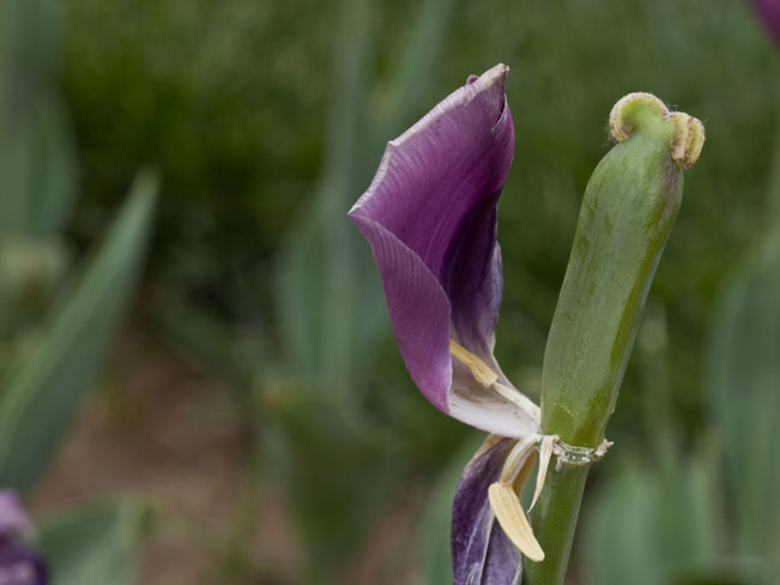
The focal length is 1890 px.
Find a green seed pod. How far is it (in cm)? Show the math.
Location: (614, 264)
Edges: (563, 439), (659, 101)
Span in the image = √((659 - 563)² + (439 - 101)²) = 351 px
Physical span ≈ 4.6 cm
Distance = focal length · physical span / span in the image = 1890 · 4.6 / 351 = 24.8 cm
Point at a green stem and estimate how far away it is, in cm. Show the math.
Location: (556, 524)
Edges: (543, 584), (570, 466)
Span in the image = √((570 - 543)² + (584 - 466)²) = 121 px
Physical span ≈ 1.6 cm
Distance = focal length · physical span / span in the image = 1890 · 1.6 / 121 = 25.0 cm
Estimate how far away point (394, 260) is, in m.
0.252
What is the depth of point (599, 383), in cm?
25.1
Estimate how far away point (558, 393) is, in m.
0.255
